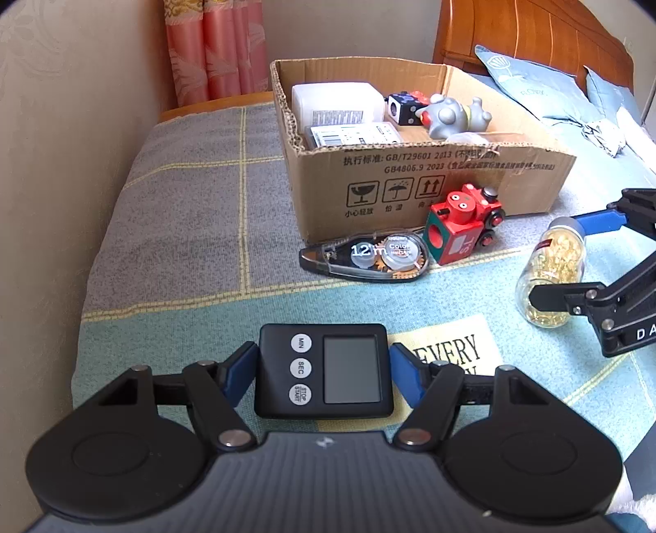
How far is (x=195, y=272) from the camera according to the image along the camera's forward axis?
7.83 inches

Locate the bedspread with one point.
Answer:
(185,229)

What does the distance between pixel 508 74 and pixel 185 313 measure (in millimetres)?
1266

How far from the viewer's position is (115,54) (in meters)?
0.244

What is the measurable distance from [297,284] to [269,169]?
13.3cm

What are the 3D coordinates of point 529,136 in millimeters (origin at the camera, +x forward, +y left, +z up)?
(240, -214, 145)

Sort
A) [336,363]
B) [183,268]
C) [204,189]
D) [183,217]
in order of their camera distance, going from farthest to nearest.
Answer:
1. [204,189]
2. [183,217]
3. [183,268]
4. [336,363]

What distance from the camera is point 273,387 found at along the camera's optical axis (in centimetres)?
13.4

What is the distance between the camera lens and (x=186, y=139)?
300mm

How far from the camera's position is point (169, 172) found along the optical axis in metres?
0.260

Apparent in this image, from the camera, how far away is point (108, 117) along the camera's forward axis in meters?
0.257

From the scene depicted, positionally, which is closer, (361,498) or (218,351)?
(361,498)

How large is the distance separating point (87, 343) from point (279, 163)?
22.8cm

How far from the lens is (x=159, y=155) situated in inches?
11.08

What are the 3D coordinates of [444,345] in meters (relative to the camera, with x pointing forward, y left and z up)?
(0.173, -0.073, -0.042)

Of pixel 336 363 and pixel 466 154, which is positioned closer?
pixel 336 363

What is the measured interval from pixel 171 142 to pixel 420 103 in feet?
0.940

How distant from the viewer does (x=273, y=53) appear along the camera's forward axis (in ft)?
3.102

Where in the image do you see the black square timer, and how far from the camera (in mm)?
(324, 371), 139 mm
